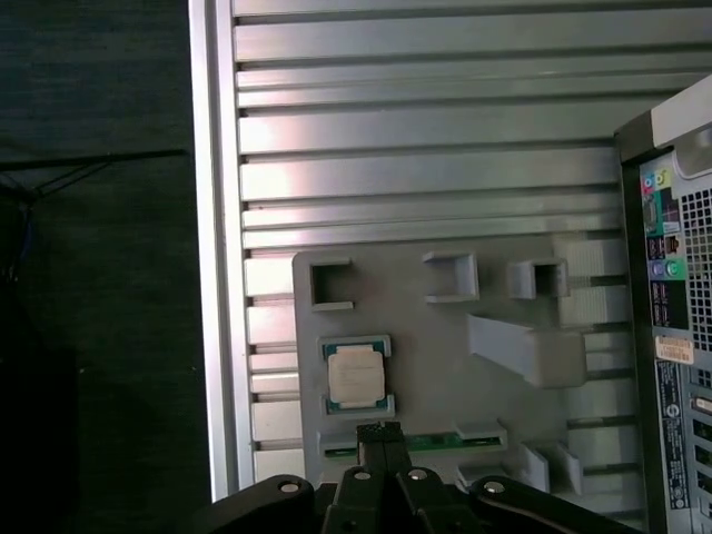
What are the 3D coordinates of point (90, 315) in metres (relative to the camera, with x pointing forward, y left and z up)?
(1.196, 0.719, -0.120)

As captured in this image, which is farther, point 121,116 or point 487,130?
point 121,116

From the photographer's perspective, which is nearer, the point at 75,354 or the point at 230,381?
the point at 230,381

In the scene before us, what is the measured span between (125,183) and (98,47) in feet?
1.305

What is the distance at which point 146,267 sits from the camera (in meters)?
1.206

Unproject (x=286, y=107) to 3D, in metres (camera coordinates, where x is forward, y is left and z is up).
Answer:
(0.374, 0.057, 0.139)

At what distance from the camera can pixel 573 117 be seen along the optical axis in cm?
37.7

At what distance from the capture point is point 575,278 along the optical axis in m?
0.373

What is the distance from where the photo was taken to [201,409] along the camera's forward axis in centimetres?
118.7

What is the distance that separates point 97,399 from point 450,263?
3.865 feet

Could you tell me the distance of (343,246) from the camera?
14.62 inches

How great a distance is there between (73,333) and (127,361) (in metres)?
0.166

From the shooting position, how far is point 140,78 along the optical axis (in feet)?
4.037

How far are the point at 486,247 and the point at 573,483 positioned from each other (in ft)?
0.627

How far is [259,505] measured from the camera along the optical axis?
97mm

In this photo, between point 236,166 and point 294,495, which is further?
point 236,166

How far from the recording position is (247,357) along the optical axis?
367mm

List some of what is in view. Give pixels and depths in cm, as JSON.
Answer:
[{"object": "small square silver-topped cpu", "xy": [356, 377], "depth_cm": 34.5}, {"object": "green memory stick", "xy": [439, 442], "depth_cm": 34.5}]
